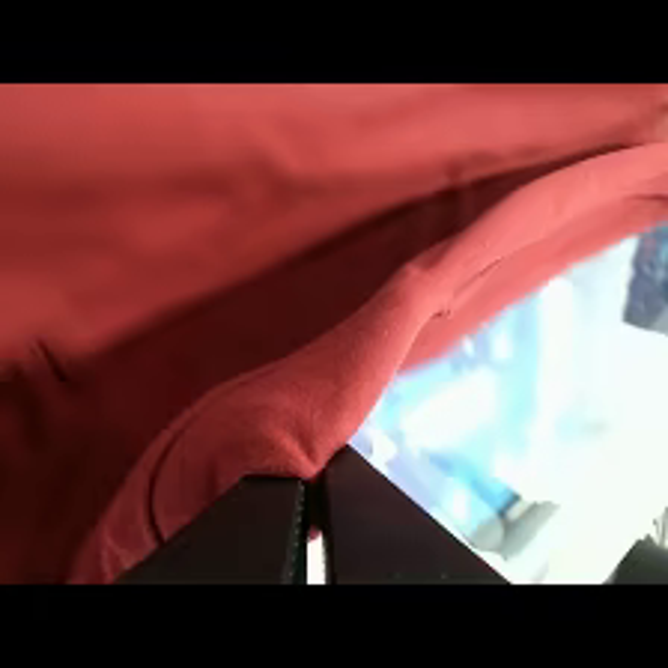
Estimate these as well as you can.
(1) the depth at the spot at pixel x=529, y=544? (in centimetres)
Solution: 61.3 cm
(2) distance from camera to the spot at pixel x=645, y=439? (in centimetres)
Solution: 75.3 cm
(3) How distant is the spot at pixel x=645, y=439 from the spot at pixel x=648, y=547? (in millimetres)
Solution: 111 mm
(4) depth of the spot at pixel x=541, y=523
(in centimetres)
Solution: 62.3 cm
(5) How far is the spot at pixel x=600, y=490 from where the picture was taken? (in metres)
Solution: 0.699 m
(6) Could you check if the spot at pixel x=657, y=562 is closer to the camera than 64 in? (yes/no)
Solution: yes
